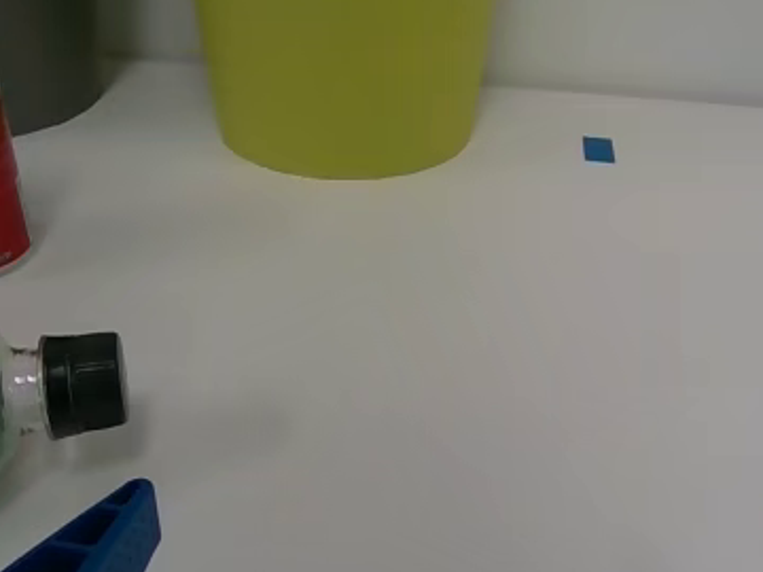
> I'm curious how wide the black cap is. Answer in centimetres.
~2.3 cm
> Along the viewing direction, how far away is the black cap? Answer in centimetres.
~25.0 cm
